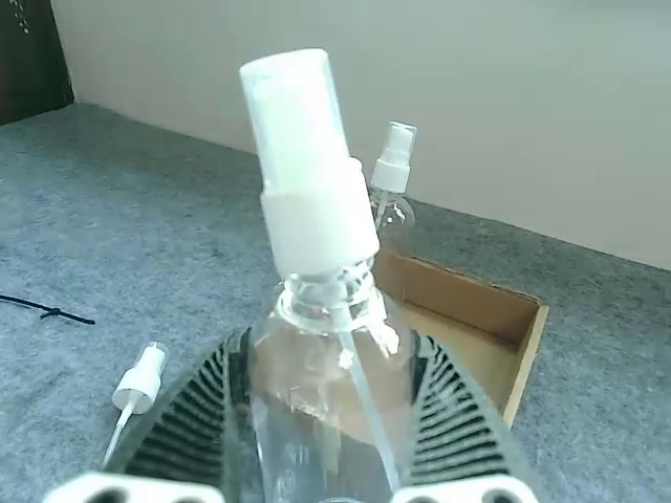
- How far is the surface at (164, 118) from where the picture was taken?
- The distance from the camera to the surface at (164, 118) comes out to 63.6 centimeters.
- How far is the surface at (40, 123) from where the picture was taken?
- The distance from the camera to the surface at (40, 123) comes out to 63.1 centimeters.
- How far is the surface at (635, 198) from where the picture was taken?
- The distance from the camera to the surface at (635, 198) comes out to 41.2 centimeters.
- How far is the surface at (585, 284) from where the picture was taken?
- The distance from the camera to the surface at (585, 284) comes out to 40.5 centimeters.
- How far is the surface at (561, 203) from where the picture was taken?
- The distance from the camera to the surface at (561, 203) comes out to 44.5 centimeters.
